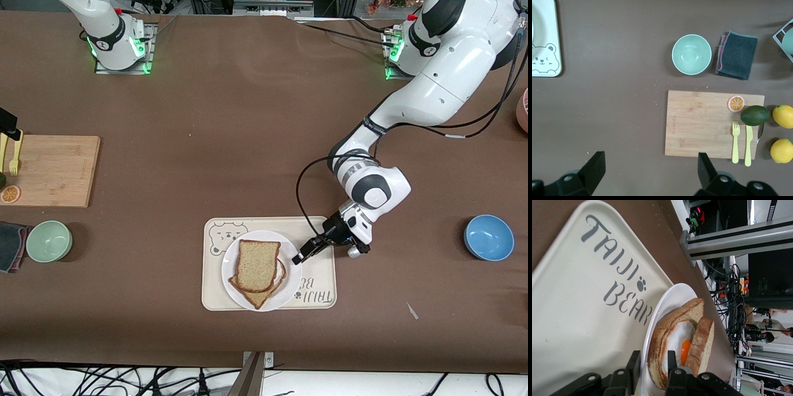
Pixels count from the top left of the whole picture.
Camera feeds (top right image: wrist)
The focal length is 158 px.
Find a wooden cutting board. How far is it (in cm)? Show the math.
Pixel: (703, 126)
Endpoints: (712, 157), (716, 92)
Size in pixels = sqrt((716 - 712)^2 + (157 - 92)^2) = 65 px
Real size: about 23.7 cm
Distance = focal length * real size / size in pixels = 158 * 23.7 / 65 = 57.6 cm
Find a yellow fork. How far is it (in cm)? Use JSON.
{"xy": [734, 141], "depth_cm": 55.5}
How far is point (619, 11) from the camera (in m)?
0.509
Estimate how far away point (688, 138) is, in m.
0.562
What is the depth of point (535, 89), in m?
0.556
